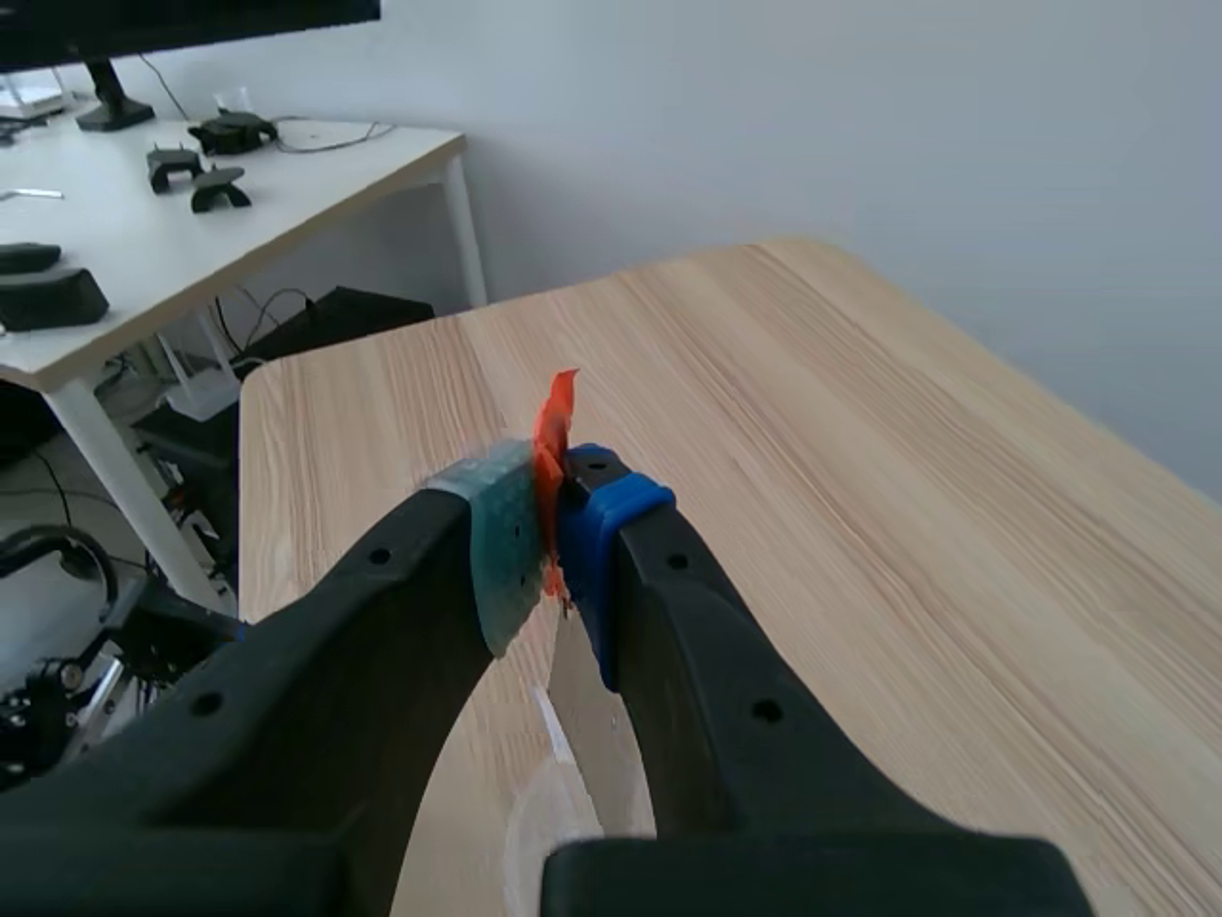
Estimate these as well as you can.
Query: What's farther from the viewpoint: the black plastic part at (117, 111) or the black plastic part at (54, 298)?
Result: I think the black plastic part at (117, 111).
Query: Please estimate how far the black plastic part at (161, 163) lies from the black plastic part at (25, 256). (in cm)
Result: ~26.8 centimetres
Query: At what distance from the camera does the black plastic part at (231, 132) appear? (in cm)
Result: It's 115.2 centimetres away.
